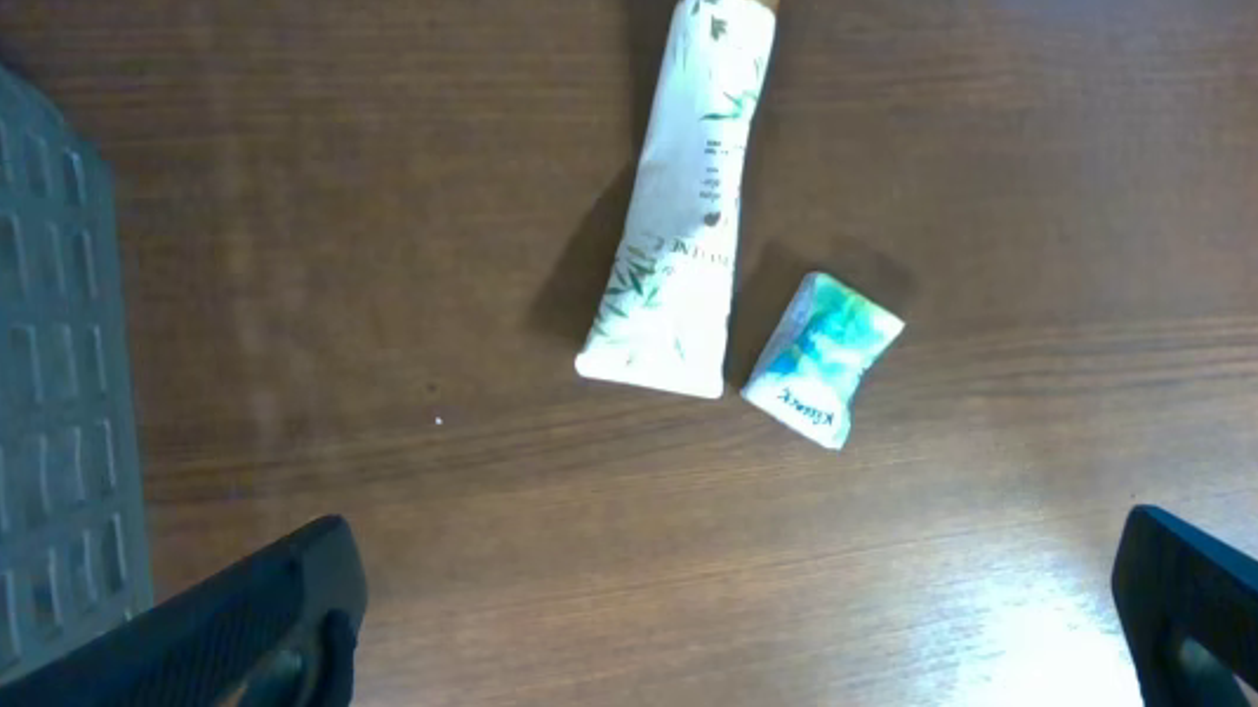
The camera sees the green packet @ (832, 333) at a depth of 36.2 centimetres.
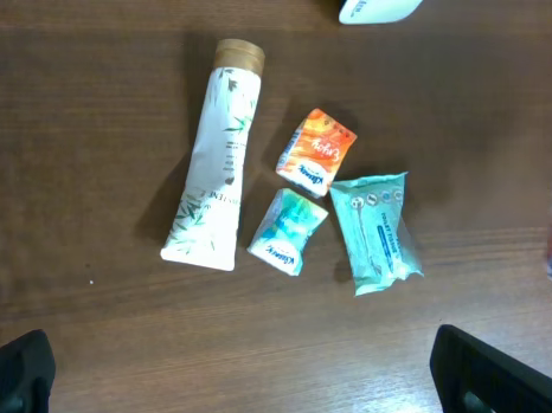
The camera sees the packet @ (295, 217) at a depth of 36.6 centimetres.
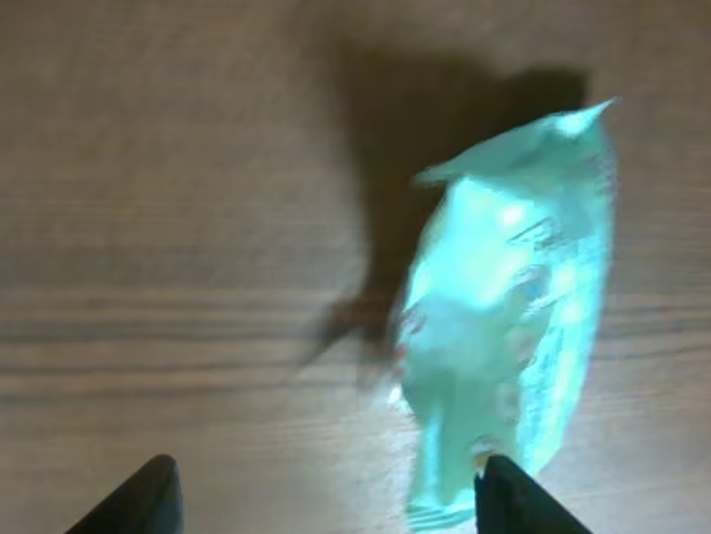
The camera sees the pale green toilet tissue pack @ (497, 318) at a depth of 15.5 centimetres.
